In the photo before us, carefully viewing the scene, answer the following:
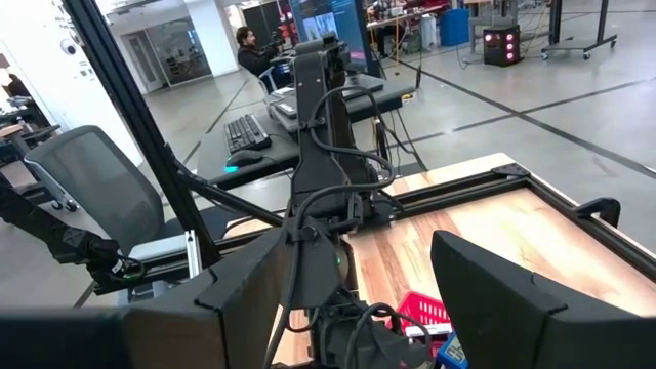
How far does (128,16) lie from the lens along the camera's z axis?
472.3 cm

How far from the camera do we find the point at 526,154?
8.153 feet

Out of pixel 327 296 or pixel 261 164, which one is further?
pixel 261 164

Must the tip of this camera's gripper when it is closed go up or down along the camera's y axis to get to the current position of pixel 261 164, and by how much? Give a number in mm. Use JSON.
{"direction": "up", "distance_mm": 90}

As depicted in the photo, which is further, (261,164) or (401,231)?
(261,164)

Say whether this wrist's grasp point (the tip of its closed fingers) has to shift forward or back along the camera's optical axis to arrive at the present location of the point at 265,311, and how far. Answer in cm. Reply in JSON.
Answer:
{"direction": "back", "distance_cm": 2.4}

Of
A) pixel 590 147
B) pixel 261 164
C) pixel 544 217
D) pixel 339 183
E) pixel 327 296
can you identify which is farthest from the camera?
pixel 590 147

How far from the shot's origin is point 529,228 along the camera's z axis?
63.4 cm

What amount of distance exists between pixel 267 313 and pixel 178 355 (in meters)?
0.04

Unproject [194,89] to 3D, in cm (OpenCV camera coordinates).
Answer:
(-208.3, -151.6, 518.7)

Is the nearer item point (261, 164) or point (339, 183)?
point (339, 183)

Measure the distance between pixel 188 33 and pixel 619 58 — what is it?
5623 millimetres

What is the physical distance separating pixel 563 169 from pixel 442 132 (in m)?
1.12

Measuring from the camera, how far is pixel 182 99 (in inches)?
197.01

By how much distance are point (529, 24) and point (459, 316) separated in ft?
21.14

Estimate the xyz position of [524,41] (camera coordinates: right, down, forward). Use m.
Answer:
(2.834, -2.096, 4.770)

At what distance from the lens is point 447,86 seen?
428.9 centimetres

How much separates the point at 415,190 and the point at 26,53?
4258mm

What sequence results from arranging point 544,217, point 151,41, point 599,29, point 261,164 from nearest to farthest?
1. point 544,217
2. point 261,164
3. point 599,29
4. point 151,41

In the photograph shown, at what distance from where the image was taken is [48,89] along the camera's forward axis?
3.43 meters

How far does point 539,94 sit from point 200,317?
162.15 inches

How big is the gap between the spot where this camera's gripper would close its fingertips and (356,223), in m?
0.24

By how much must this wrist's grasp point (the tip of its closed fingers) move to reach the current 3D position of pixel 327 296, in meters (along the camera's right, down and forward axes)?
(-0.011, 0.071, 0.164)

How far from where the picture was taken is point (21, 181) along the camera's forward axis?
3.55 metres

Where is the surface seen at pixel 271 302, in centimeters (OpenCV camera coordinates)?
(-1.5, 3.1, 9.0)

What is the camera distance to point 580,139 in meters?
2.48

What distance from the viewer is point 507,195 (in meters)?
0.73
